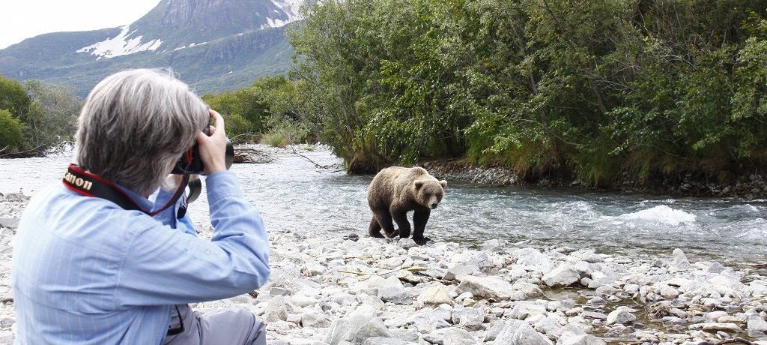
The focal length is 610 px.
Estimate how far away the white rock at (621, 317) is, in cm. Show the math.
Endpoints: (606, 317), (636, 317)
Real size: about 22.0 cm
Size in the image = 636 - 606 = 30 px
Distance = focal length * real size / size in the image = 610 * 22.0 / 30 = 447.3 cm
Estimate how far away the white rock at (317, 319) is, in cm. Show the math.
Endpoints: (300, 320), (330, 321)
Real size: about 21.0 cm
Size in the image = sqrt((330 - 300)^2 + (321 - 320)^2) = 30 px
Distance = focal length * real size / size in the image = 610 * 21.0 / 30 = 427.0 cm
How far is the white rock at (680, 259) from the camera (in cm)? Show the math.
Endpoints: (678, 248), (678, 269)
Real size: about 24.1 cm
Size in the image = 269 - 248 = 21 px
Distance = focal length * real size / size in the image = 610 * 24.1 / 21 = 700.0 cm
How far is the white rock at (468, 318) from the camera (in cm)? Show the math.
Endpoints: (451, 318), (484, 318)
Real size: about 24.2 cm
Size in the image = 484 - 451 = 33 px
Distance = focal length * real size / size in the image = 610 * 24.2 / 33 = 447.3 cm
